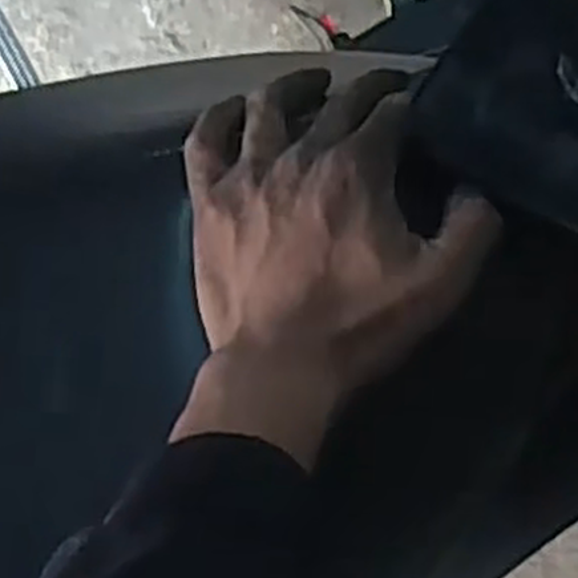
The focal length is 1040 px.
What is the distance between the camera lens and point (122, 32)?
51.08 inches

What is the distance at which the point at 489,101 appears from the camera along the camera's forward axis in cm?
44.3

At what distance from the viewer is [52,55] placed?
1.309 meters

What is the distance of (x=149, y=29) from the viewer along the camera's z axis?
129.0 cm

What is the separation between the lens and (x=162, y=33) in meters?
1.284

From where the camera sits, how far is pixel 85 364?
16.73 inches

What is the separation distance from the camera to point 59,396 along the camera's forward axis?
41.7 cm

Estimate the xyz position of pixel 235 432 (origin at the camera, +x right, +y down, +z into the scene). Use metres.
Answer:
(-0.017, 0.046, 0.336)

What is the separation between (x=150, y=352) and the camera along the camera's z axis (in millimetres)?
429

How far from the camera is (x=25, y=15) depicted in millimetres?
1310

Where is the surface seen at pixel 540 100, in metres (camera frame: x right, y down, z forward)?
(0.110, -0.082, 0.450)

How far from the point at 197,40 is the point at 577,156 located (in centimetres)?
90.3

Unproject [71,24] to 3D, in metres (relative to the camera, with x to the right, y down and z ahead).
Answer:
(-0.268, -0.327, 1.309)
